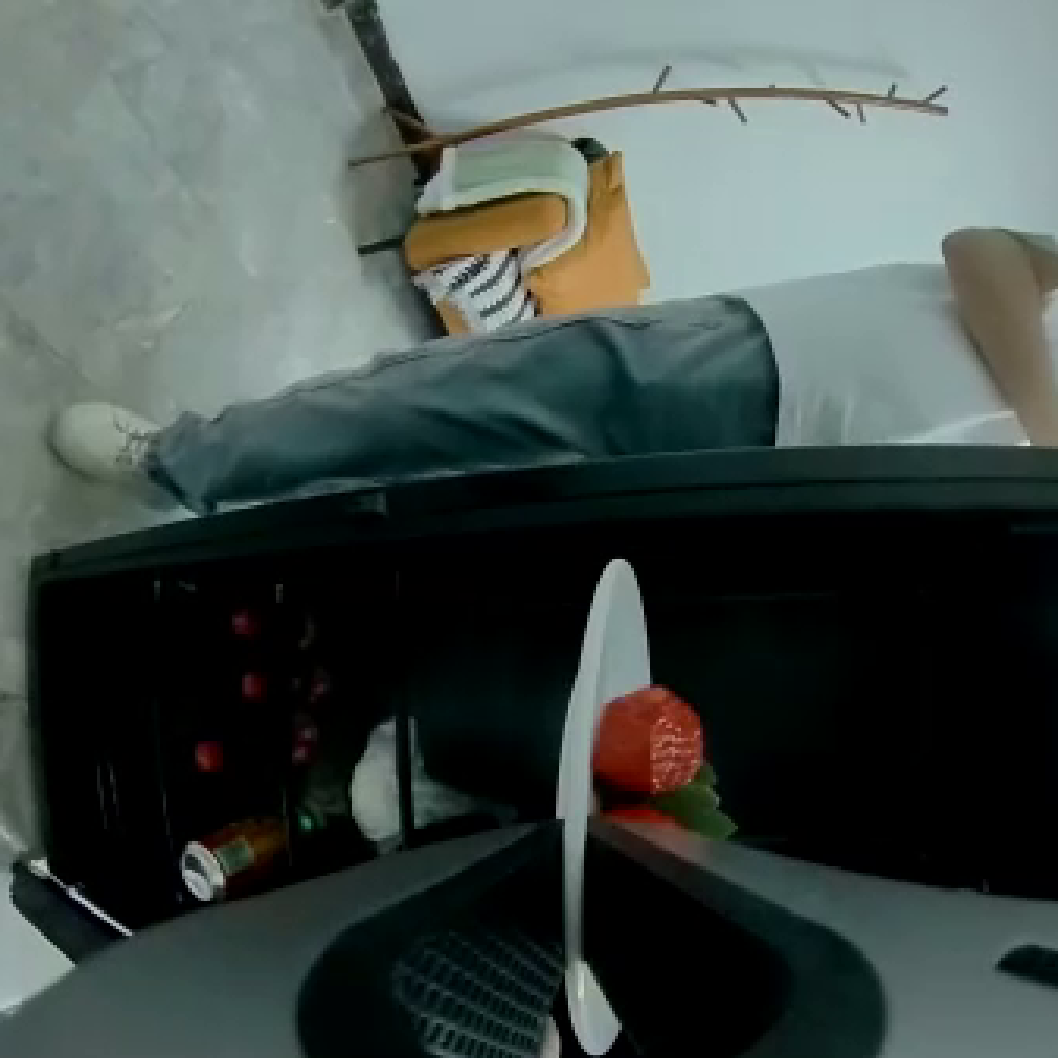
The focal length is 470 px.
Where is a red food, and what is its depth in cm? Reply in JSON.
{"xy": [648, 733], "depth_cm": 12.1}
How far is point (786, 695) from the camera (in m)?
0.454
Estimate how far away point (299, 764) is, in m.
0.441
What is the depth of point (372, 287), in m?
1.014
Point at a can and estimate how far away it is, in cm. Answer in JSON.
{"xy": [215, 861], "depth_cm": 32.5}
